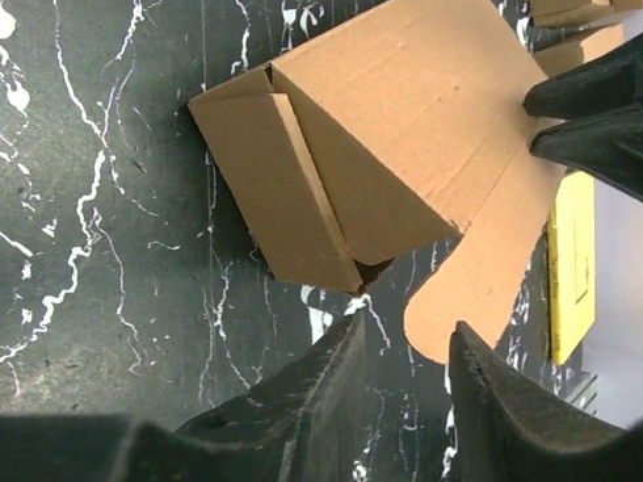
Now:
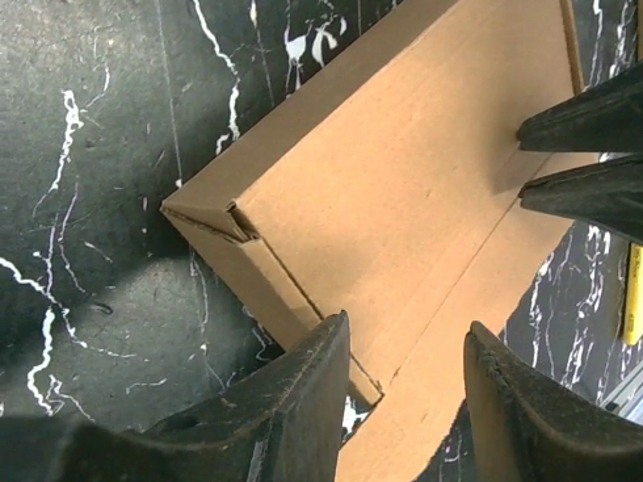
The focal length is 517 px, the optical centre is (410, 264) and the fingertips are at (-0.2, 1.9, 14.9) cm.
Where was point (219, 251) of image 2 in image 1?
[244, 119]
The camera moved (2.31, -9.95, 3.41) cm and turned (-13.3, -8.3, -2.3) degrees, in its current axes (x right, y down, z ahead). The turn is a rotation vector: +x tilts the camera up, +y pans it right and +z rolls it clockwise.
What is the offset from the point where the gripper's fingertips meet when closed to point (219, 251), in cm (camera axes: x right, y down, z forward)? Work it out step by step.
Same point in image 1: (244, 119)
Lens distortion: small
Corrected for the turn = (244, 119) rotated by (13.3, 8.3, 2.3) degrees = (320, -20)
Parallax in y = -20 − 251 = -271 px
Pixels from centre = -20 − 264 = -284 px
Depth = (focal length × move down − pixels from centre × move ahead) / parallax = (517 × (-9.95) − (-284) × 3.41) / (-271) = (-5144.15 − (-968.44)) / (-271) = -4175.71 / (-271) = 15.4 cm
Right of the camera = (x − centre x) × depth / focal length = (219 − 410) × 15.4 / 517 = -5.7 cm
Down from the camera = (y − centre y) × depth / focal length = (251 − 264) × 15.4 / 517 = -0.4 cm
Offset = (right, down, depth) − fingertips = (-5.7, -0.4, 15.4) − (-0.2, 1.9, 14.9) = (-5.5, -2.3, 0.5) cm
Between the fingers? no
